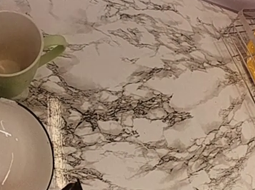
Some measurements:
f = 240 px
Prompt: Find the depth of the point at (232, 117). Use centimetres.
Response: approximately 48.6 centimetres

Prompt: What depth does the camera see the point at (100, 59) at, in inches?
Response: approximately 15.6 inches

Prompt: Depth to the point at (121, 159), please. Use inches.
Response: approximately 13.8 inches

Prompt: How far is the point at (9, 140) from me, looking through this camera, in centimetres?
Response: approximately 26.0 centimetres

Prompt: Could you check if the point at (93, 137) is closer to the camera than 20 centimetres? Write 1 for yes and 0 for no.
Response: 0

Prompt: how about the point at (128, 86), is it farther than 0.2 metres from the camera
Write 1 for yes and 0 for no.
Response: 1

